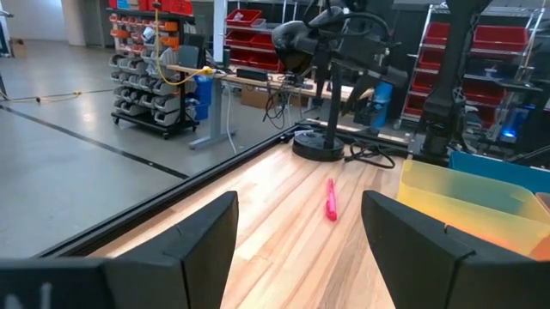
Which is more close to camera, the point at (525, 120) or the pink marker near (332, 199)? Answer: The pink marker near (332, 199)
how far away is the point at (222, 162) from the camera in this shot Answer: About 1.8 feet
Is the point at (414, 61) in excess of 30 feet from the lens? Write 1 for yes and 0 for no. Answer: 0
